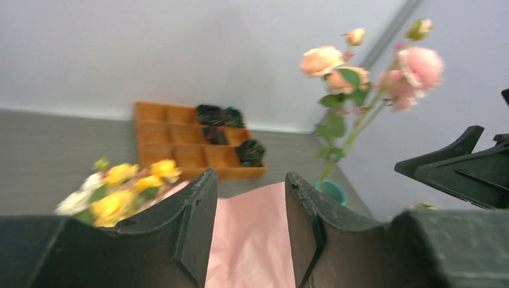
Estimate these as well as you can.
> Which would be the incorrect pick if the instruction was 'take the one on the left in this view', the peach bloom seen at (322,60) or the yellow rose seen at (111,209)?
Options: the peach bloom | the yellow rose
the peach bloom
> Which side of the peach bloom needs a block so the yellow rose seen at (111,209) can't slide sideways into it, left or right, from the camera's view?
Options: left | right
left
